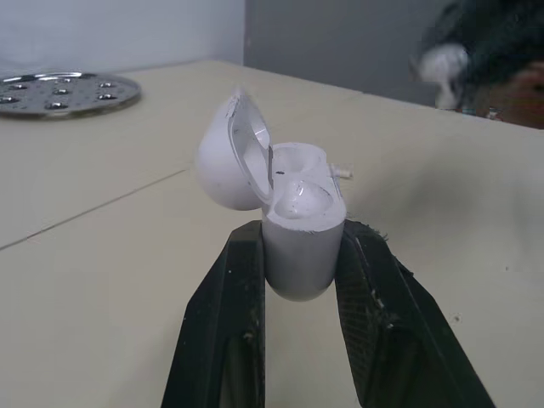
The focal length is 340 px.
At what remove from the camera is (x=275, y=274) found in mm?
83

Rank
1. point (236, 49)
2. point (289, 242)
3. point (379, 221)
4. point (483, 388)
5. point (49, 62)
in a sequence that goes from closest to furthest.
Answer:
point (483, 388) < point (289, 242) < point (379, 221) < point (49, 62) < point (236, 49)

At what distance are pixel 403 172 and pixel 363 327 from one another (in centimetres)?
26.5

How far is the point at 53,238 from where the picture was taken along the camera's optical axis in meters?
0.195

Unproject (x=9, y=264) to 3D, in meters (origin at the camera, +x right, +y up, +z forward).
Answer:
(-0.141, -0.031, 0.175)

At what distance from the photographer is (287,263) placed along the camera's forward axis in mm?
79

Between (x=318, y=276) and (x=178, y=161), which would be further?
(x=178, y=161)

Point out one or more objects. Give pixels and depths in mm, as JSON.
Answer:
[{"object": "case", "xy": [297, 216], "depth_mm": 78}]

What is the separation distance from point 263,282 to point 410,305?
0.029 metres

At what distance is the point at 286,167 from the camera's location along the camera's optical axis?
93 mm

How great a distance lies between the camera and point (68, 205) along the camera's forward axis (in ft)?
0.740

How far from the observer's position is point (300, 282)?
82 millimetres

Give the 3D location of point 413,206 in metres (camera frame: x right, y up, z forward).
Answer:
(0.108, -0.001, 0.255)

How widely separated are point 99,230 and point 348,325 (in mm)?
179

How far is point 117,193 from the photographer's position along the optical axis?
24.2 centimetres

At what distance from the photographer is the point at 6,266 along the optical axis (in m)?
0.174

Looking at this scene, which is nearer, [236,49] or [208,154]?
[208,154]

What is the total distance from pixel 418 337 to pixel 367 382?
0.017m
